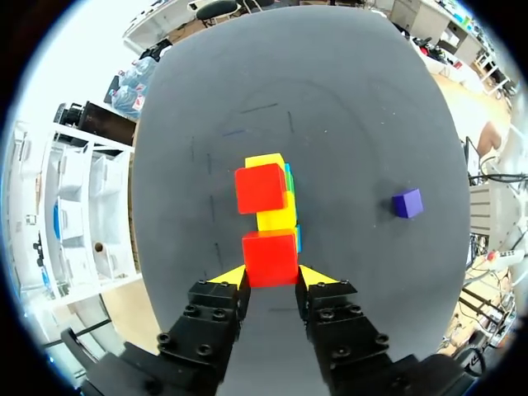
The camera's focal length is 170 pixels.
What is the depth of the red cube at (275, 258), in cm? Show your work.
Real size ≈ 3.2 cm
Endpoints: (244, 261), (297, 256)
Apparent size = √((297 - 244)² + (261 - 256)²) = 53 px
Depth = focal length × real size / apparent size = 170 × 3.2 / 53 = 10.3 cm
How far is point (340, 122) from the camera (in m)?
0.215
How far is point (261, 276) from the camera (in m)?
0.098
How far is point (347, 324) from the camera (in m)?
0.050
